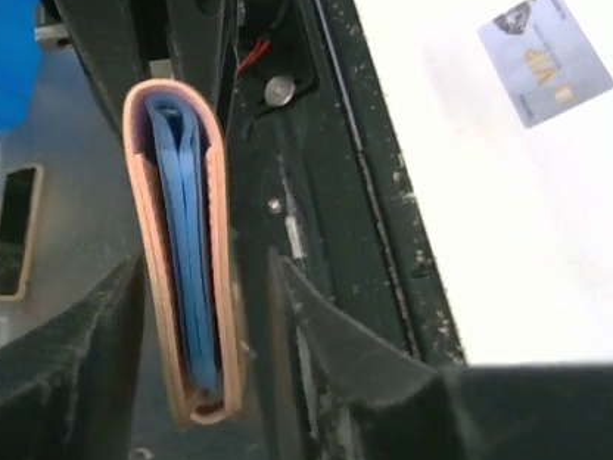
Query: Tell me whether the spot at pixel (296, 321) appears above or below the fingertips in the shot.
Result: Below
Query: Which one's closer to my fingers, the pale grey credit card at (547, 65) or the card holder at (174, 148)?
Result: The card holder
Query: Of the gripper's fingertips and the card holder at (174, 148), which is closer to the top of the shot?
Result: The card holder at (174, 148)
